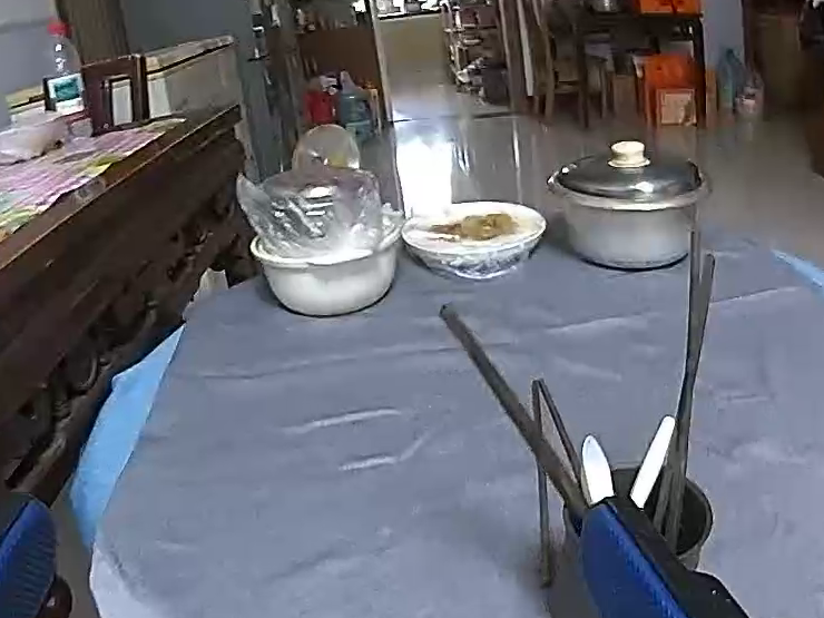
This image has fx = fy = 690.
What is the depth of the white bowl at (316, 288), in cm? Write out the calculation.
True span ≈ 15.2 cm
Edges: (265, 279), (394, 270)
Span in pixels = sqrt((394 - 265)^2 + (279 - 270)^2) = 129 px
Distance = focal length * true span / span in pixels = 690 * 15.2 / 129 = 81.3 cm
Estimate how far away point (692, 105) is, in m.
3.759
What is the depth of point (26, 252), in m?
0.562
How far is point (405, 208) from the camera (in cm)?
302.2
